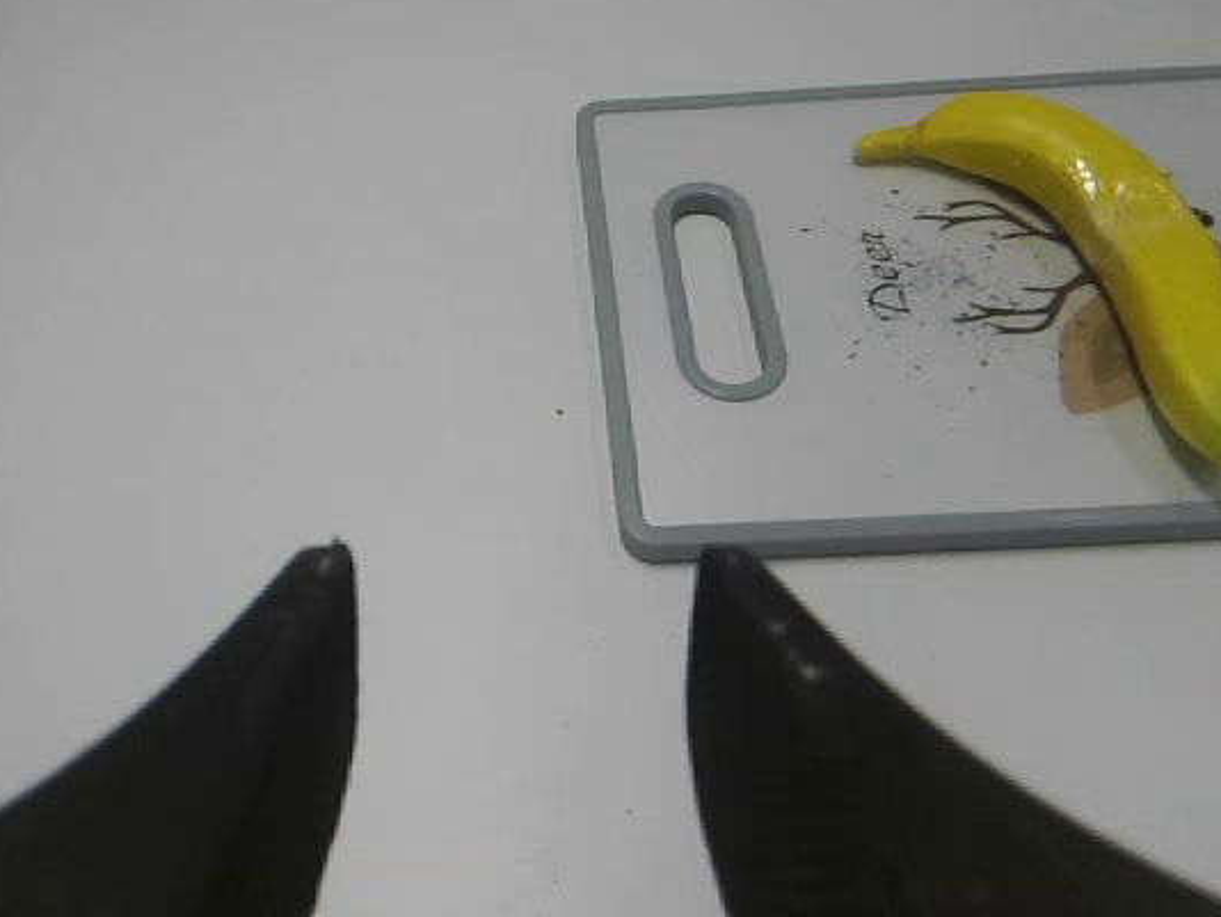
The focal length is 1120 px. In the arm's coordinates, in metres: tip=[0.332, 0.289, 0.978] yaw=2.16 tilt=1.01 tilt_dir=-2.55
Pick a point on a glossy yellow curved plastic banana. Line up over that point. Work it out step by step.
Glossy yellow curved plastic banana: at (1112, 232)
Where the gripper would land: below the image
Error right in the image: about 0.217 m
Error up in the image: about 0.235 m
Image right, in the arm's axes = (cos(yaw), sin(yaw)) = (cos(2.16), sin(2.16)) = (-0.556, 0.831)
Image up, in the arm's axes = (-sin(yaw), cos(yaw)) = (-0.831, -0.556)
Move = error right * image right + error up * image up = 0.217 * (-0.556, 0.831) + 0.235 * (-0.831, -0.556) = (-0.316, 0.050) m
Goal = tip + move = (0.332, 0.289) + (-0.316, 0.050) = (0.016, 0.339) m
Length of the move = sqrt((-0.316)^2 + 0.050^2) = 0.320 m
Lined up already (within 0.02 m)? 0.320 >= 0.02, so no
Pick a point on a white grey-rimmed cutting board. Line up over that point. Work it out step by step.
White grey-rimmed cutting board: at (616, 275)
Where the gripper would land: below the image
Error right in the image: about 0.040 m
Error up in the image: about 0.242 m
Image right, in the arm's axes = (cos(yaw), sin(yaw)) = (cos(2.16), sin(2.16)) = (-0.556, 0.831)
Image up, in the arm's axes = (-sin(yaw), cos(yaw)) = (-0.831, -0.556)
Move = error right * image right + error up * image up = 0.040 * (-0.556, 0.831) + 0.242 * (-0.831, -0.556) = (-0.223, -0.101) m
Goal = tip + move = (0.332, 0.289) + (-0.223, -0.101) = (0.109, 0.188) m
Length of the move = sqrt((-0.223)^2 + (-0.101)^2) = 0.245 m
Lined up already (within 0.02 m)? 0.245 >= 0.02, so no
